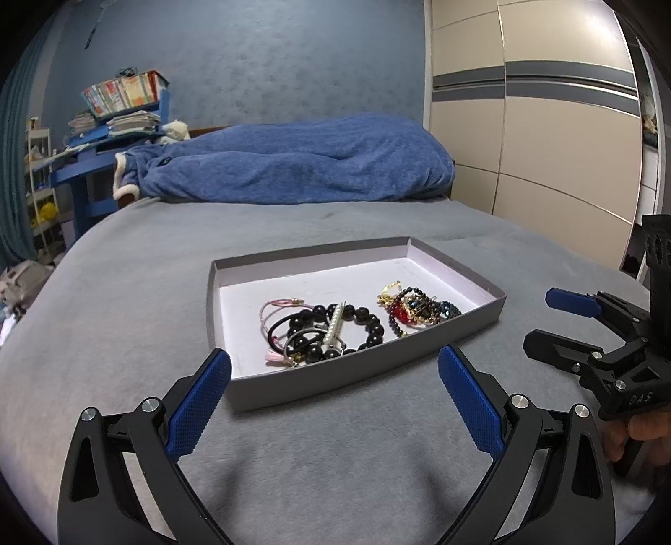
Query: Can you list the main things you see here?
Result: I can see a shallow grey box with beaded jewellery, a grey-covered bed, a rumpled blue blanket, a blue desk with books, a cream wardrobe with grey stripes, and black gripper parts with blue pads.
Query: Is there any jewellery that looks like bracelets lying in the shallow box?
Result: Yes, there are several bracelet-like pieces in the box.
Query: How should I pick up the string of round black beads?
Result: Pinch it gently and lift slowly.
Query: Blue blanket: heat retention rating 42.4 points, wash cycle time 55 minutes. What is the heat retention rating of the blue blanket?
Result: The blue blanket's heat retention rating is 42.4 points.
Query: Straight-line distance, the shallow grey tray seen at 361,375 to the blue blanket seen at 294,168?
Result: Best guess: 85.4 cm.
